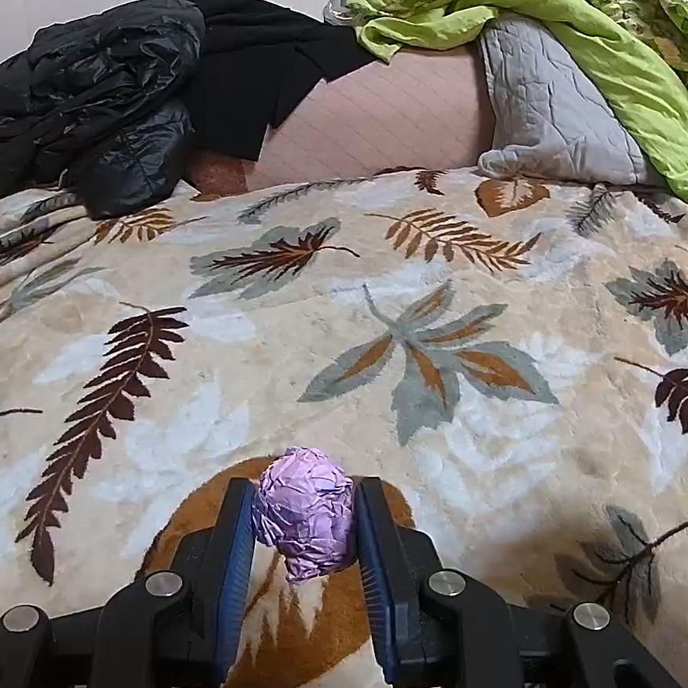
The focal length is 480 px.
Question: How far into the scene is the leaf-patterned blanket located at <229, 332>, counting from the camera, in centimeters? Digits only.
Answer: 33.8

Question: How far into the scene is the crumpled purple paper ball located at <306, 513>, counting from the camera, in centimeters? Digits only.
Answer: 10.5

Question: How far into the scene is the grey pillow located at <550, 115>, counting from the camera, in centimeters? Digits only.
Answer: 52.9

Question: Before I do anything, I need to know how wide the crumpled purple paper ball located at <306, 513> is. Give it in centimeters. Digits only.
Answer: 2.4

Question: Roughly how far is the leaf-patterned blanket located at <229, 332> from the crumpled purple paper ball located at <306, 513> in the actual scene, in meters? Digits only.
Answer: 0.246

